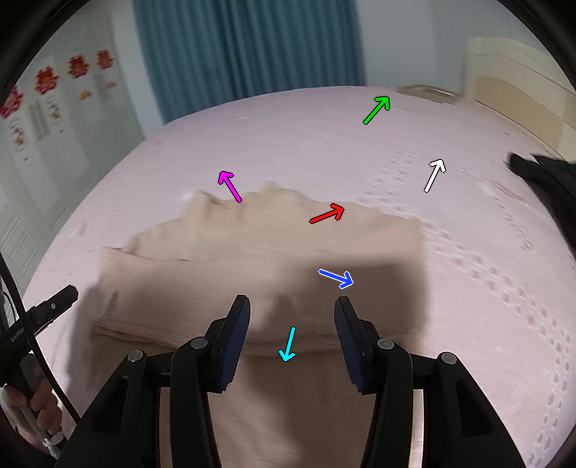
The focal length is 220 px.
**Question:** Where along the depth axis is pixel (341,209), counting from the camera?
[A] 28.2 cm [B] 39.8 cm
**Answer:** [A] 28.2 cm

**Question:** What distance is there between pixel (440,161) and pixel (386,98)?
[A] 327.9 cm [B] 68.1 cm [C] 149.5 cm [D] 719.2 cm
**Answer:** [B] 68.1 cm

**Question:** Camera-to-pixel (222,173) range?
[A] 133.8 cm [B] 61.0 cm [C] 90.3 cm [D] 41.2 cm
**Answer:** [D] 41.2 cm

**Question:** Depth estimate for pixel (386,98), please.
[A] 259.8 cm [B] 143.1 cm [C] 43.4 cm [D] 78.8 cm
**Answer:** [D] 78.8 cm

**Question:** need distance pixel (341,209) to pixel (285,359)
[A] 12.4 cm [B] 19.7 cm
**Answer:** [B] 19.7 cm

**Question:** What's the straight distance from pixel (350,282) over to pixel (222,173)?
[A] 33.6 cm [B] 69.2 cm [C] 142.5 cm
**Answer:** [A] 33.6 cm

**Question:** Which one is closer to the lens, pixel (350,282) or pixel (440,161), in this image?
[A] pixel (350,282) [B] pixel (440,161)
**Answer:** [A] pixel (350,282)

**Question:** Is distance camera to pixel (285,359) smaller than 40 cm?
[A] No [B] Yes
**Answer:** [B] Yes

